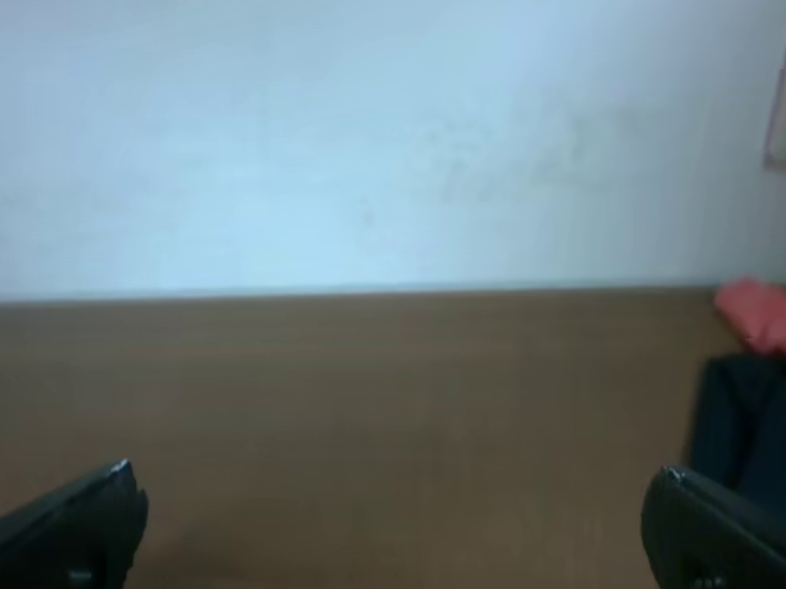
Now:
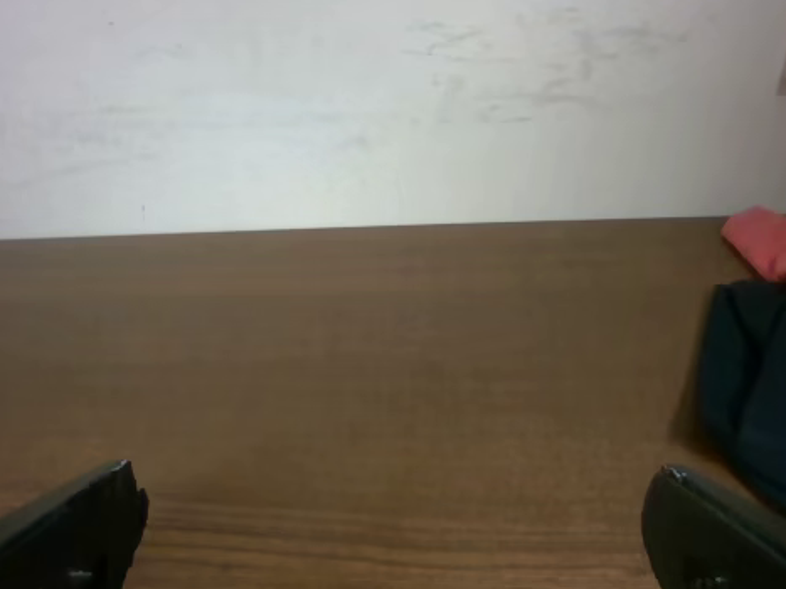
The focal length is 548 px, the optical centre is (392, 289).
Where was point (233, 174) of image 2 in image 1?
[241, 241]
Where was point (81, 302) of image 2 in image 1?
[90, 365]
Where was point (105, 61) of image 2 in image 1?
[125, 136]
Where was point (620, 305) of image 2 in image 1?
[616, 376]
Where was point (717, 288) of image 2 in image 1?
[711, 363]
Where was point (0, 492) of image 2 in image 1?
hidden
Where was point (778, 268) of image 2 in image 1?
[768, 339]
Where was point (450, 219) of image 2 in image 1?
[450, 286]
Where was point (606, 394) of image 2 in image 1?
[603, 468]
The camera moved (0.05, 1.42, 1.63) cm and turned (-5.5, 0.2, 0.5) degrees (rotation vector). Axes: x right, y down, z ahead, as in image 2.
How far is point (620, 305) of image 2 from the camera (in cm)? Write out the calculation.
Same point in image 1: (616, 376)
Lens distortion: small
Corrected for the turn = (616, 376) rotated by (5.5, -0.2, -0.5) degrees = (612, 321)
Parallax in y = 321 - 305 = 16 px
Pixels from centre = 321 - 289 = 32 px
Depth = (focal length * move down - pixels from centre * move ahead) / parallax = (548 * 1.42 - 32 * 1.63) / 16 = (778.16 - 52.16) / 16 = 726 / 16 = 45.4 cm
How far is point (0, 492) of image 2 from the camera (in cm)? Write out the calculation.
Same point in image 1: hidden, so can't triangulate
Estimated depth ~ 32.0 cm
